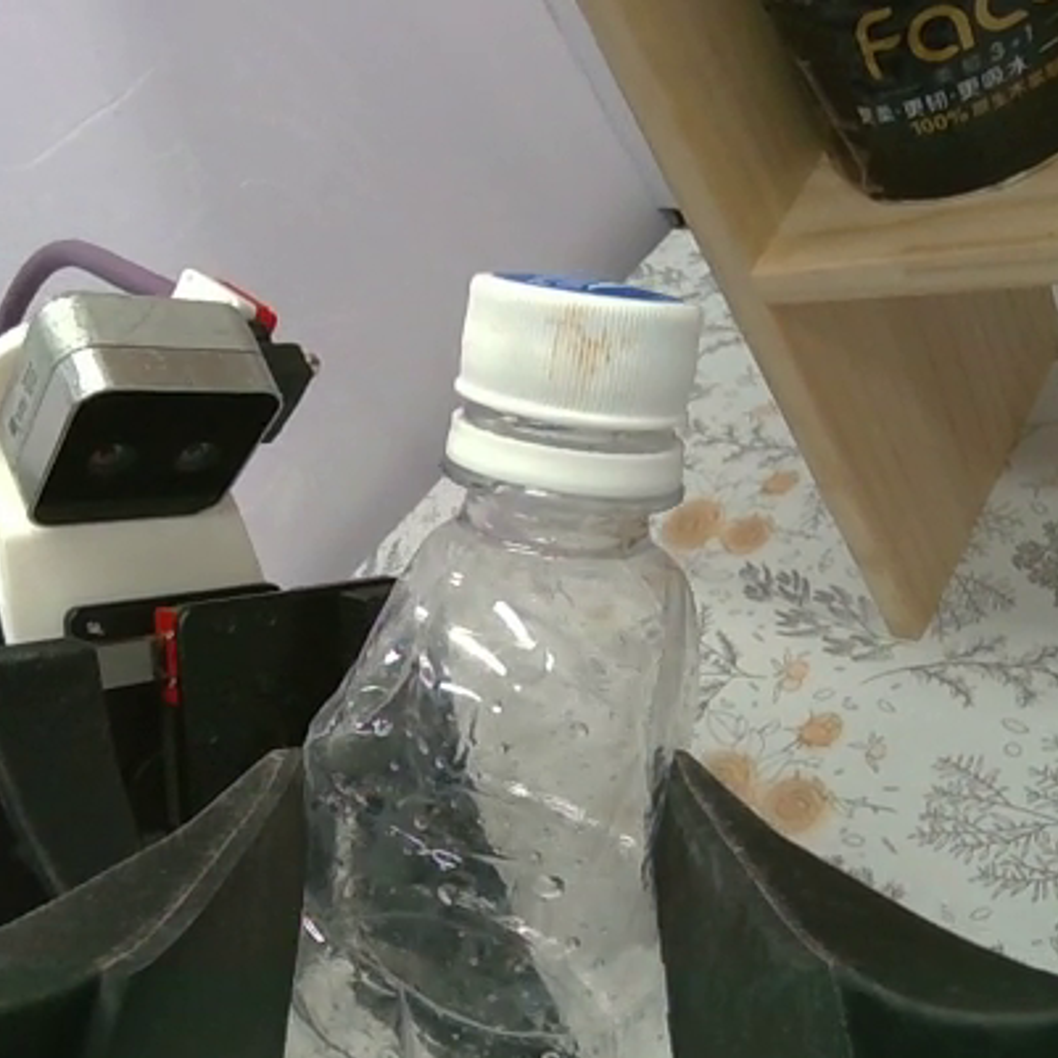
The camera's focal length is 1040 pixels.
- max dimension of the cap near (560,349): 2.9 centimetres
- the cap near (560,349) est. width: 1.7 centimetres
